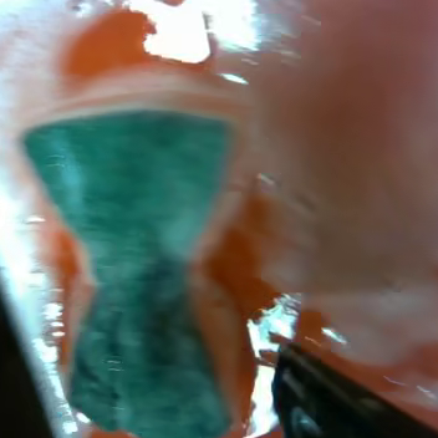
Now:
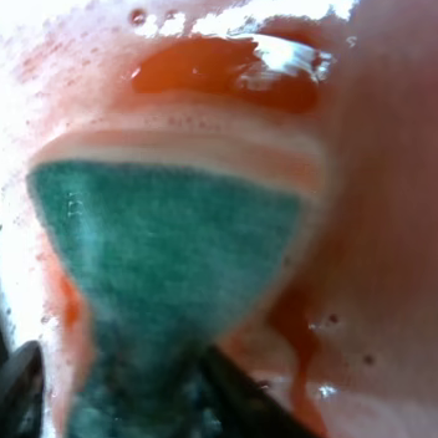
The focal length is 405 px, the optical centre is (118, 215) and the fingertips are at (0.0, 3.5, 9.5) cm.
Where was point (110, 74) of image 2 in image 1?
[61, 54]
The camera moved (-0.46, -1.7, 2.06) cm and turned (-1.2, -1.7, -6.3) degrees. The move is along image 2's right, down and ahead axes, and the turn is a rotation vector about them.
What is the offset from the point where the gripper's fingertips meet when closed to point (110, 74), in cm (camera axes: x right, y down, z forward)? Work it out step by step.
Match in image 1: (61, 54)
Lens distortion: small
With the camera's turn undone = (61, 54) rotated by (1.2, 1.7, 6.3) degrees = (91, 40)
Parallax in y = 40 − 74 = -34 px
Pixels from centre = 40 − 215 = -175 px
Depth = (focal length × move down − pixels from centre × move ahead) ÷ parallax = (405 × (-1.7) − (-175) × 2.06) ÷ (-34) = (-688.5 − (-360.5)) ÷ (-34) = -328 ÷ (-34) = 9.6 cm
Right of the camera = (x − centre x) × depth ÷ focal length = (110 − 118) × 9.6 ÷ 405 = -0.2 cm
Down from the camera = (y − centre y) × depth ÷ focal length = (74 − 215) × 9.6 ÷ 405 = -3.3 cm
From the fingertips = (right, down, depth) − fingertips = (-0.2, -3.3, 9.6) − (0.0, 3.5, 9.5) = (-0.2, -6.8, 0.1) cm
Between the fingers? no
